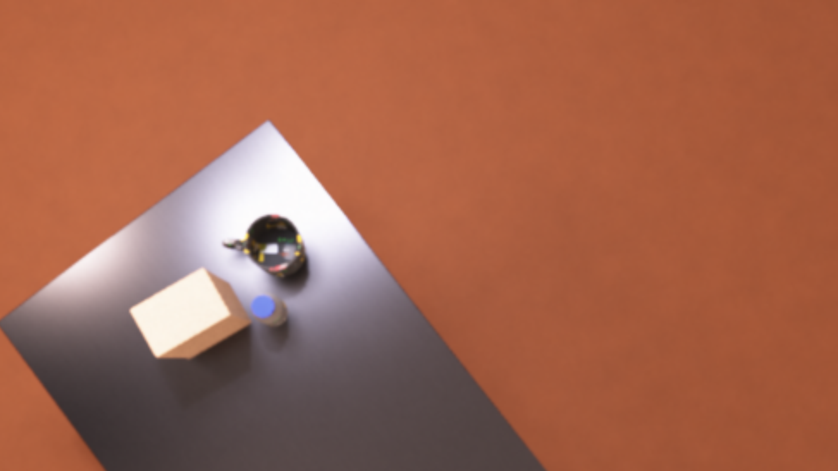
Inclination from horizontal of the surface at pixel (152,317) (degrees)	0
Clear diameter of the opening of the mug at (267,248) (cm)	7.3
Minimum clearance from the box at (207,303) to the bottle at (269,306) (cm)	1.5
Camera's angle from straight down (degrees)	11
